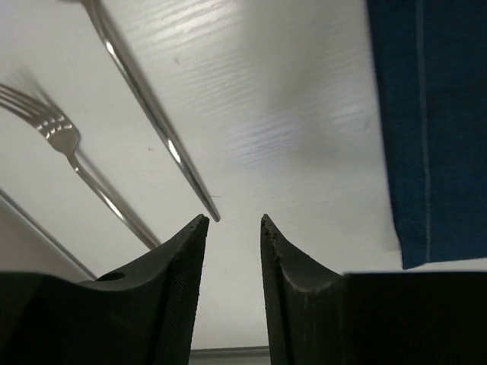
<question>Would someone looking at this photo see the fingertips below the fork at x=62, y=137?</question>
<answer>yes</answer>
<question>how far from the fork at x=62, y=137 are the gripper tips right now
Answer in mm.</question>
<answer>143 millimetres</answer>
